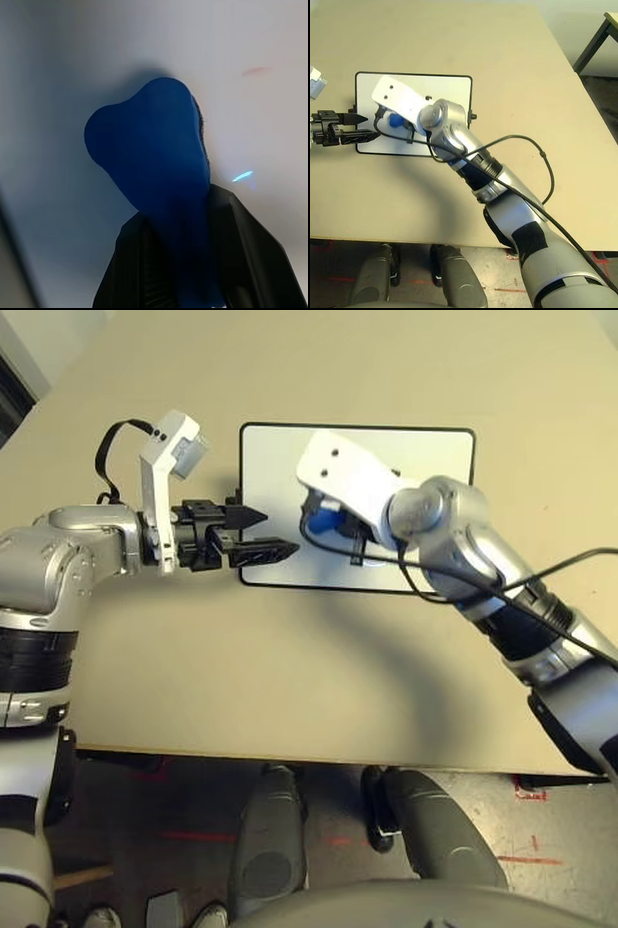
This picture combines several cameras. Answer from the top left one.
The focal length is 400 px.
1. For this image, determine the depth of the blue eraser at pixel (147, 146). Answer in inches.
The blue eraser at pixel (147, 146) sits about 4.7 inches away.
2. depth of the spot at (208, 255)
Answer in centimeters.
Roughly 11.7 centimeters.
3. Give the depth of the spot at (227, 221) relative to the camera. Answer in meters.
It's 0.100 meters away.
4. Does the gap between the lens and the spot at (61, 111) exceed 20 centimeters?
No.
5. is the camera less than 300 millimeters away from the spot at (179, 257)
Yes.
